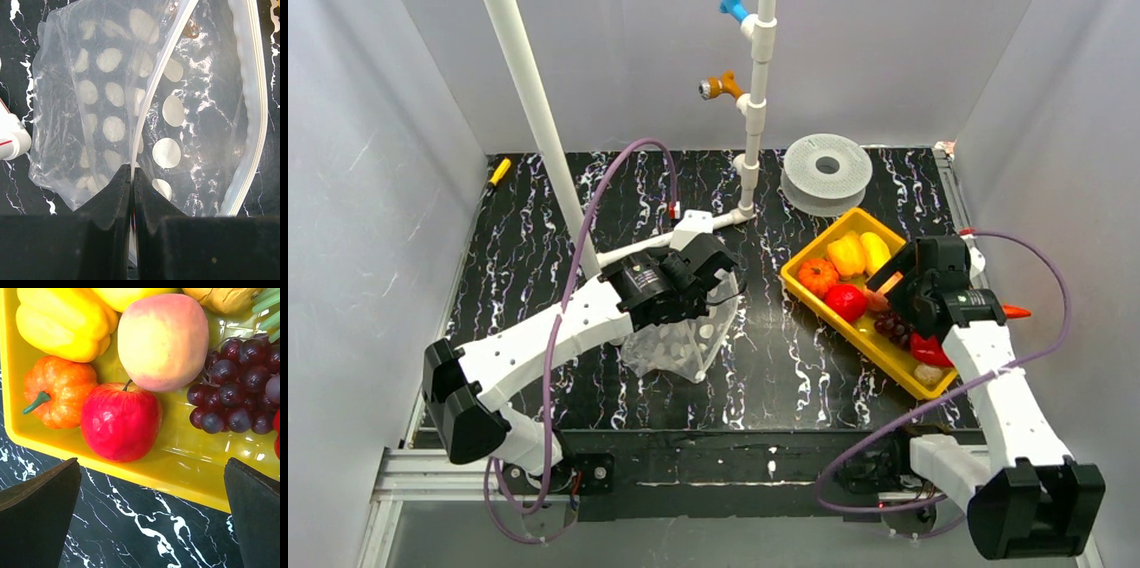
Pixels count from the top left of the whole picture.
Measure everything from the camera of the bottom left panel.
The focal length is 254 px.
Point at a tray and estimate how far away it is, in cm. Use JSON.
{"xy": [181, 474], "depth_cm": 24.0}
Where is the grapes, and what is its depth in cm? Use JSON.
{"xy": [252, 375], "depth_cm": 18.3}
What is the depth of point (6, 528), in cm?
7.5
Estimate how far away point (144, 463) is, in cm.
25.2
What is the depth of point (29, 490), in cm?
9.3
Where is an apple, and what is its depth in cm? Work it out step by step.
Position in the image: (120, 419)
Edge pixels: (82, 408), (157, 433)
Span in pixels = √((157 − 82)² + (433 − 408)²) = 79 px
Physical span ≈ 7.2 cm
Distance from the camera = focal length × physical span / span in pixels = 254 × 7.2 / 79 = 23.1 cm
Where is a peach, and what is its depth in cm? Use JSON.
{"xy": [164, 340], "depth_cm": 17.3}
